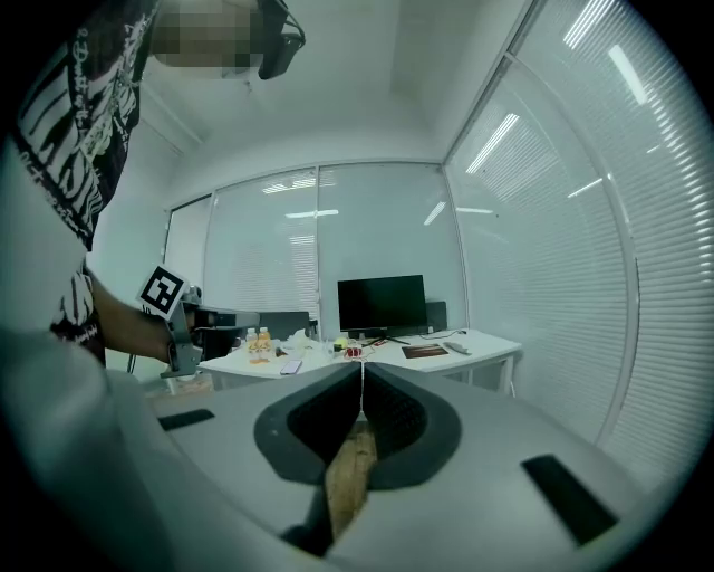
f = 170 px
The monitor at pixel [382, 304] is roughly 35.7 cm across.
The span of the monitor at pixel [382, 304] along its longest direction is 61.5 cm.
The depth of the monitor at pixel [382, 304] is 117.3 cm.
